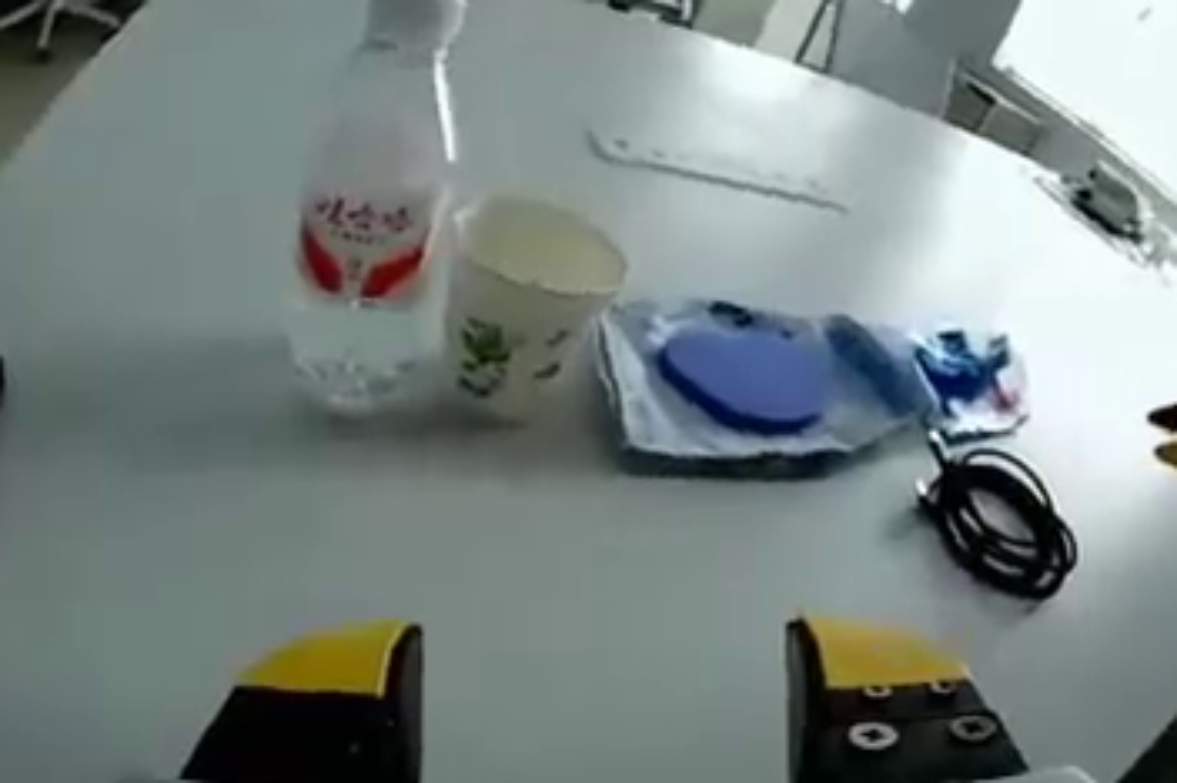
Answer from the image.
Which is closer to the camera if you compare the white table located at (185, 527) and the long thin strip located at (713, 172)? the white table
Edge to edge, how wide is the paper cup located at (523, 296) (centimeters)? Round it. 6cm
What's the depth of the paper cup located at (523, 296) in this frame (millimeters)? 265mm
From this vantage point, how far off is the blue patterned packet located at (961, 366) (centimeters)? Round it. 47cm
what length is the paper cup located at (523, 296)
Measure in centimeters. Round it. 9cm
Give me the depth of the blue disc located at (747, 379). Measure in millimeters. 378mm
